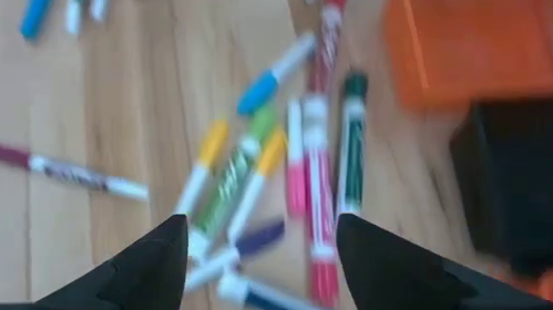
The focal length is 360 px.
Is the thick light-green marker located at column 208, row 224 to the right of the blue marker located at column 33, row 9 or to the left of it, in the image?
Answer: right
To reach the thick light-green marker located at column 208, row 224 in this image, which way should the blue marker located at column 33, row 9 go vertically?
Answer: down
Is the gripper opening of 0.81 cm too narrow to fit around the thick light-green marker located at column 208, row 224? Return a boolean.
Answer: True
